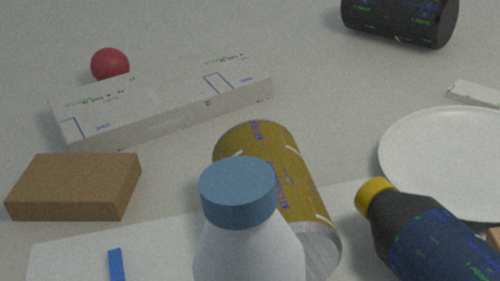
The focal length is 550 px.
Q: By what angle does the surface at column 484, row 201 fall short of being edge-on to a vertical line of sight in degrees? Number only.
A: 90
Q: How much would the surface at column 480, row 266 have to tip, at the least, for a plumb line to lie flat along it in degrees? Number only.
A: 83
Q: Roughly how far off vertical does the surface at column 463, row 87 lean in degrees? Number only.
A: 90
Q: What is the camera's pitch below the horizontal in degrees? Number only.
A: 36
